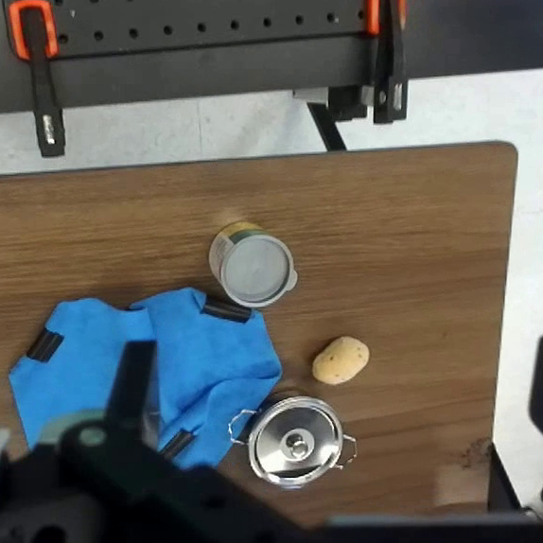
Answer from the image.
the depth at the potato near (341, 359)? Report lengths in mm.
715 millimetres

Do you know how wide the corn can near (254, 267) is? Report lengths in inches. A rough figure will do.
3 inches

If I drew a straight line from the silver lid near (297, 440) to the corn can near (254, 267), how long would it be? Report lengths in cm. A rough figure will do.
20 centimetres

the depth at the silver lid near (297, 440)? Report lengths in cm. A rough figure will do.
72 centimetres

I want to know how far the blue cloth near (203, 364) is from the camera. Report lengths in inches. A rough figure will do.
28 inches

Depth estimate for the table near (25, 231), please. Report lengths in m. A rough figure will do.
0.63 metres

